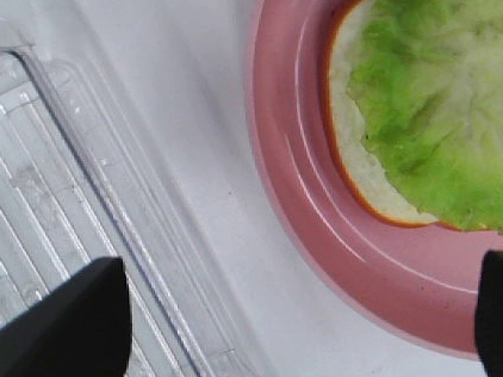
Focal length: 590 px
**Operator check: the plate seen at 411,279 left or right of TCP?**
Right.

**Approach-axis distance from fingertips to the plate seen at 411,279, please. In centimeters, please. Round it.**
11 cm.

